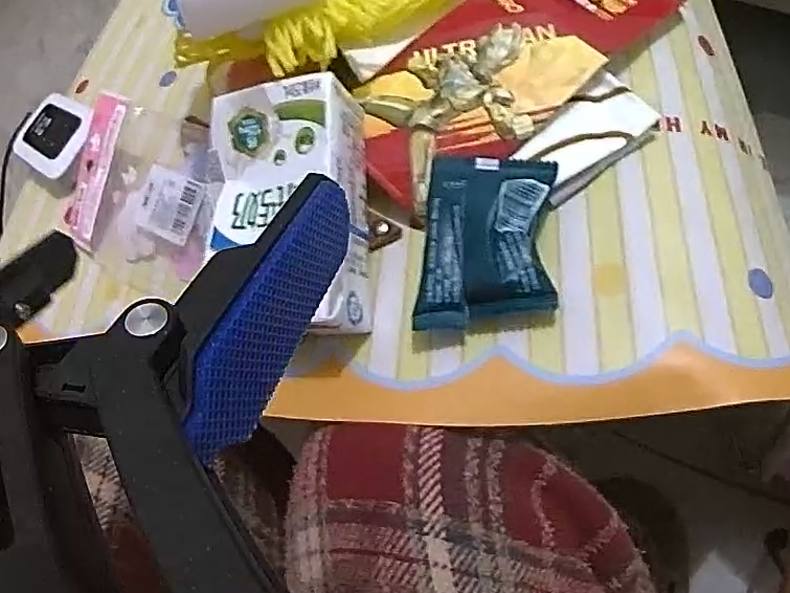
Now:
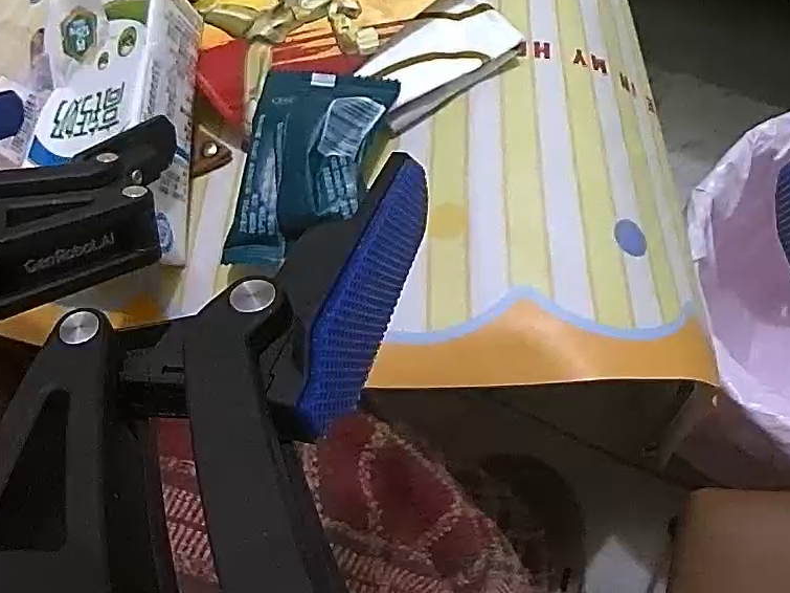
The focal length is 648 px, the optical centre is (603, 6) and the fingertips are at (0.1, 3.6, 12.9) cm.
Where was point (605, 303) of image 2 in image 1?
[744, 339]
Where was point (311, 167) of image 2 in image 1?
[491, 243]
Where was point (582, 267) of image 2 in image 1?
[724, 311]
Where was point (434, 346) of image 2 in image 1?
[607, 385]
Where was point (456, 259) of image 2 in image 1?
[620, 311]
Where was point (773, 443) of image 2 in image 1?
out of view
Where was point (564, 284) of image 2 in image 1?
[711, 326]
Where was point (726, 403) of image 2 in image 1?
out of view
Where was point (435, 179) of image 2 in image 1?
[595, 244]
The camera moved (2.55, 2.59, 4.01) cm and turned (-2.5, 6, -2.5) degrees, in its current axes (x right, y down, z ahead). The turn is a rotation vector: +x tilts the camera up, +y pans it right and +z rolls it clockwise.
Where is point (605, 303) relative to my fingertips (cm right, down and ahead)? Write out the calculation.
Same point in image 1: (744, 339)
Lens distortion: too large to triangulate
Estimated depth ≈ 19.7 cm
Right of the camera ≈ 0.1 cm
Down from the camera ≈ 9.7 cm
Offset = (right, down, depth) − fingertips = (0.1, 9.7, 19.7) − (0.1, 3.6, 12.9) = (0.0, 6.1, 6.8) cm
If I closed now, would that point be between the fingertips? no
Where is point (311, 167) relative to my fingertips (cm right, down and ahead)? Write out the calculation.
Same point in image 1: (491, 243)
Lens distortion: too large to triangulate
Estimated depth ≈ 19.8 cm
Right of the camera ≈ -9.9 cm
Down from the camera ≈ 5.4 cm
Offset = (right, down, depth) − fingertips = (-9.9, 5.4, 19.8) − (0.1, 3.6, 12.9) = (-10.0, 1.8, 6.9) cm
If I closed now, would that point be between the fingertips? no
